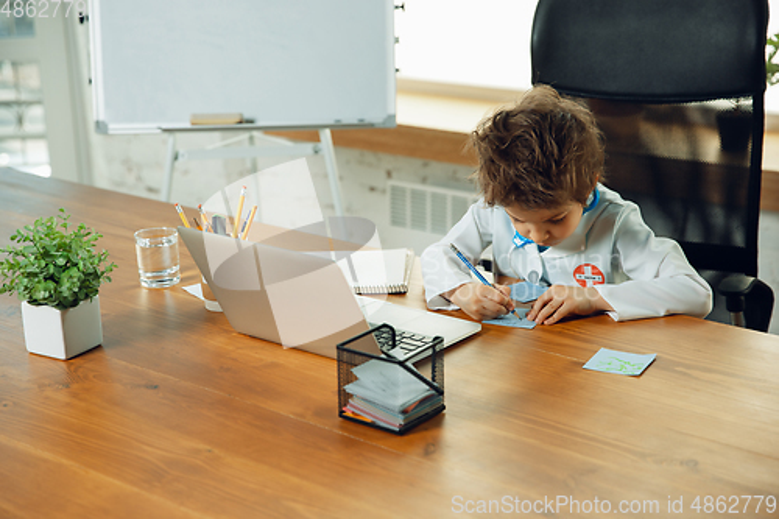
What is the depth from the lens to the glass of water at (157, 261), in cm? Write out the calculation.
Edge pixels: (158, 227), (158, 288)
Real span across the view ~ 11.3 cm
Apparent span = 288 - 227 = 61 px
Focal length ~ 720 px
Distance from the camera = focal length * real span / apparent span = 720 * 11.3 / 61 = 133.4 cm
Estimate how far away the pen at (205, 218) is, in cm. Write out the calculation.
Edge pixels: (201, 204), (208, 231)
Real span across the view ~ 4.7 cm
Apparent span = sqrt((208 - 201)**2 + (231 - 204)**2) = 28 px
Distance from the camera = focal length * real span / apparent span = 720 * 4.7 / 28 = 120.9 cm
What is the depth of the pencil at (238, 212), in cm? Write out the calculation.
Edge pixels: (243, 185), (234, 237)
Real span across the view ~ 8.7 cm
Apparent span = sqrt((243 - 234)**2 + (237 - 185)**2) = 53 px
Distance from the camera = focal length * real span / apparent span = 720 * 8.7 / 53 = 118.2 cm
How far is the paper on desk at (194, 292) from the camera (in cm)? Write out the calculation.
Edge pixels: (182, 288), (201, 284)
Real span across the view ~ 3.5 cm
Apparent span = sqrt((201 - 182)**2 + (288 - 284)**2) = 19 px
Distance from the camera = focal length * real span / apparent span = 720 * 3.5 / 19 = 132.6 cm
